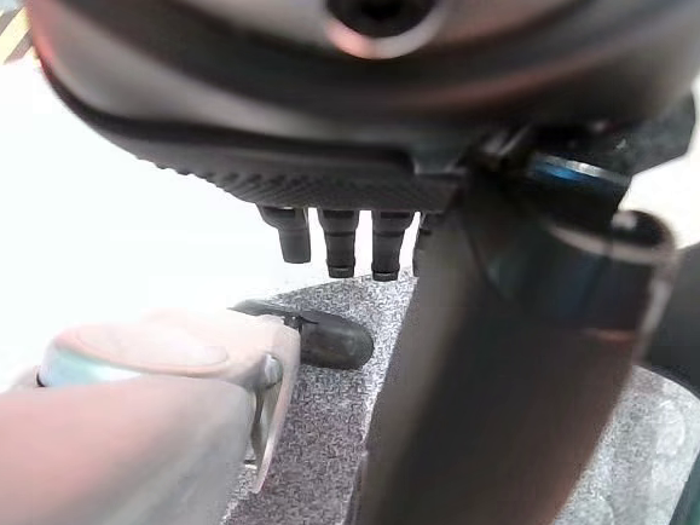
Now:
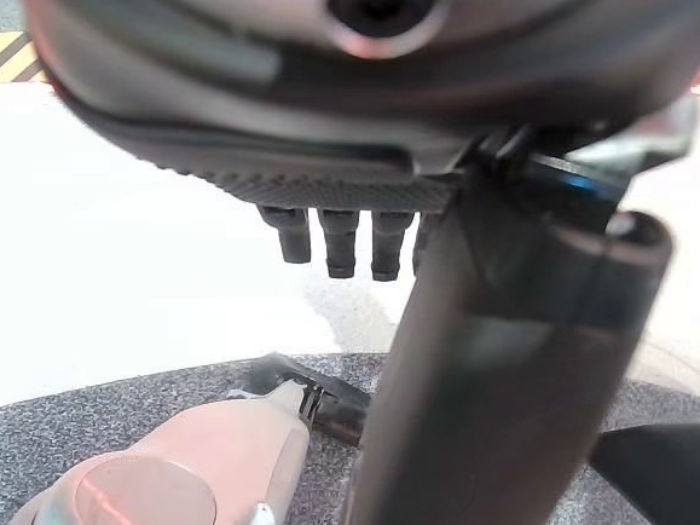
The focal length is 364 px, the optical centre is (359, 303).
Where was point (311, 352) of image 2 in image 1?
[285, 291]
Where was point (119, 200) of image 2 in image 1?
[51, 182]
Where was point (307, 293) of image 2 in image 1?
[266, 235]
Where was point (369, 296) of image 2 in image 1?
hidden
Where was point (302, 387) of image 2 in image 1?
[280, 317]
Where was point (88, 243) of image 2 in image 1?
[31, 232]
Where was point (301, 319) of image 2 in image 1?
[266, 262]
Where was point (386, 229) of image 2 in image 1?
on the gripper
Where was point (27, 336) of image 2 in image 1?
out of view
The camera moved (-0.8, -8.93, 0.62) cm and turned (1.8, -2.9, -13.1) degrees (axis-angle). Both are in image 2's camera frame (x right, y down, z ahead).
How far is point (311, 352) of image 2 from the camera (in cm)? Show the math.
In image 1: (285, 291)
Lens distortion: small
Without the rotation = (285, 291) rotated by (-1.8, 2.9, 13.1) degrees = (307, 288)
Parallax in y = 288 - 352 = -64 px
Pixels from centre = 288 - 303 = -15 px
Depth = (focal length * move down - pixels from centre * move ahead) / parallax = (364 * (-8.93) - (-15) * 0.62) / (-64) = (-3250.52 - (-9.3)) / (-64) = -3241.22 / (-64) = 50.6 cm
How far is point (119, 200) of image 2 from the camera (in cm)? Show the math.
In image 1: (51, 182)
Lens distortion: small
Without the rotation = (51, 182) rotated by (-1.8, 2.9, 13.1) degrees = (117, 138)
Parallax in y = 138 - 200 = -62 px
Pixels from centre = 138 - 303 = -165 px
Depth = (focal length * move down - pixels from centre * move ahead) / parallax = (364 * (-8.93) - (-165) * 0.62) / (-62) = (-3250.52 - (-102.3)) / (-62) = -3148.22 / (-62) = 50.8 cm
